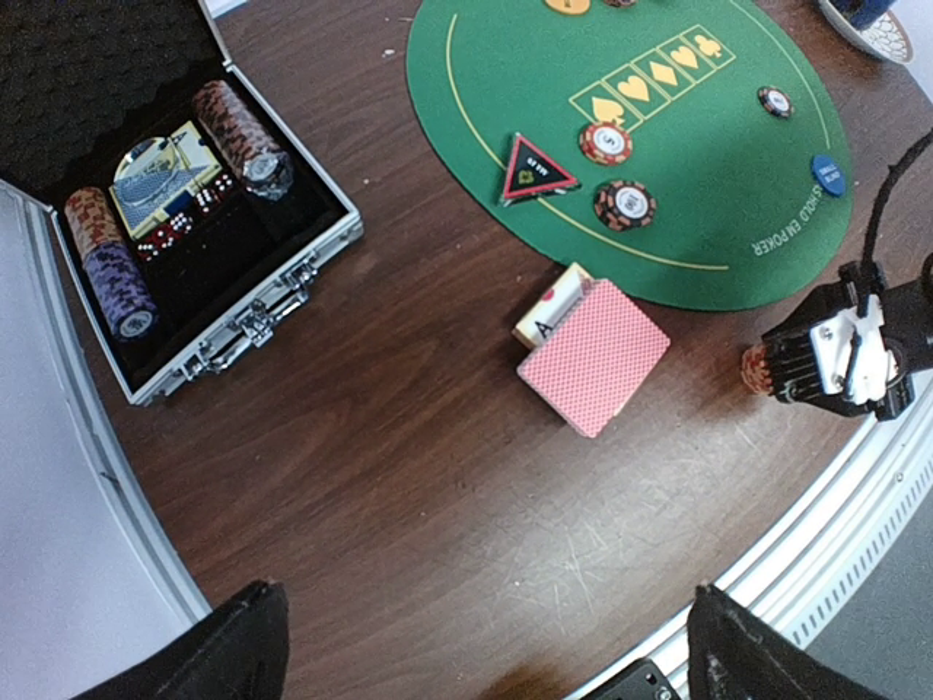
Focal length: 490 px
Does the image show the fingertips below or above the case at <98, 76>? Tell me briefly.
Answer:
The fingertips appear below the case at <98, 76> in the image.
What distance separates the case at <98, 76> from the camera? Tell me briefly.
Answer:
24.1 cm or so.
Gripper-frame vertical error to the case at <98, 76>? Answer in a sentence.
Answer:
Go 18.0 cm up.
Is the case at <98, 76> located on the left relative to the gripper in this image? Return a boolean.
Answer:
True
